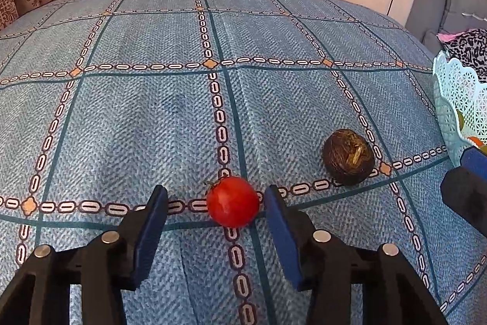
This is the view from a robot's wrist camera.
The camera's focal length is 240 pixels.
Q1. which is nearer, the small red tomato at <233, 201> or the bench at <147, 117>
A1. the small red tomato

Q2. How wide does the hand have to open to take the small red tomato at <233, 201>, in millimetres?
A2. 27 mm

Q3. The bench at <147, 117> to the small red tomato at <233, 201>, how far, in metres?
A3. 0.090 m

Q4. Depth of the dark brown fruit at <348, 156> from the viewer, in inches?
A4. 5.2 in

